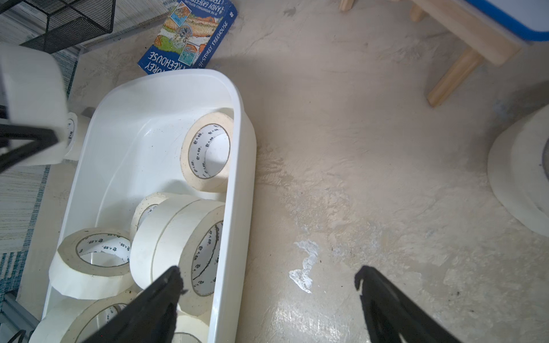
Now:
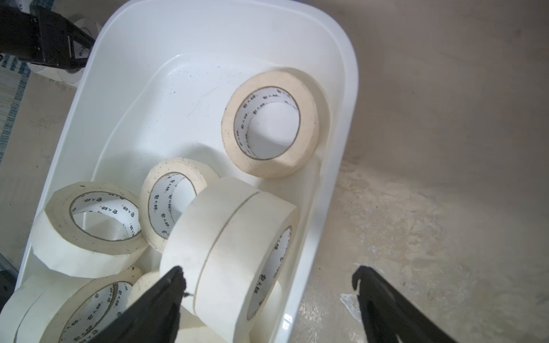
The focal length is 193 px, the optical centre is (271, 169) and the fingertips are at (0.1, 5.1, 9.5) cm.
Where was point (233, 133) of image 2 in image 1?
[189, 164]
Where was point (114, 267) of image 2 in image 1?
[111, 288]
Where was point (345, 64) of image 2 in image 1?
[232, 99]
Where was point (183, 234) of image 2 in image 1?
[141, 236]
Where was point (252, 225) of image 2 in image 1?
[185, 219]
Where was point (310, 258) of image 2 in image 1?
[227, 237]
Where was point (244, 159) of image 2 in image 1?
[198, 181]
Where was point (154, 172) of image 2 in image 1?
[139, 208]
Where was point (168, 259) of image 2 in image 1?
[133, 255]
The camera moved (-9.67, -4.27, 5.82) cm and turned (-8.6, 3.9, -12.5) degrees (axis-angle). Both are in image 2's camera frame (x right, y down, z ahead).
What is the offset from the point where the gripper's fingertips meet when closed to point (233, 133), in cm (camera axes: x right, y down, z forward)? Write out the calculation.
Match in image 1: (189, 164)
Lens distortion: small
Without the rotation = (189, 164) rotated by (8.6, -3.9, 12.5) degrees = (177, 114)
Shift in x = 177 - 233 = -56 px
Pixels from centre = 177 - 271 = -94 px
Depth = (focal length × move right - pixels from centre × move ahead) / shift = (193 × (-9.67) - (-94) × 5.82) / (-56) = (-1866.31 - (-547.08)) / (-56) = -1319.23 / (-56) = 23.6 cm
Right of the camera ≈ -4.6 cm
Down from the camera ≈ -4.1 cm
From the fingertips = (right, down, depth) - fingertips = (-4.6, -4.1, 23.6) - (0.1, 5.1, 9.5) = (-4.7, -9.2, 14.1) cm
Between the fingers? no
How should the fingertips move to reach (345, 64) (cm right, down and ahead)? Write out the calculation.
Match in image 1: (232, 99)
Lens distortion: small
Without the rotation = (232, 99) rotated by (8.6, -3.9, 12.5) degrees = (236, 54)
Shift in x = 236 - 345 = -109 px
Pixels from centre = 236 - 271 = -35 px
Depth = (focal length × move right - pixels from centre × move ahead) / shift = (193 × (-9.67) - (-35) × 5.82) / (-109) = (-1866.31 - (-203.7)) / (-109) = -1662.61 / (-109) = 15.3 cm
Right of the camera ≈ 5.9 cm
Down from the camera ≈ -7.8 cm
From the fingertips = (right, down, depth) - fingertips = (5.9, -7.8, 15.3) - (0.1, 5.1, 9.5) = (5.8, -12.9, 5.8) cm
Between the fingers? no
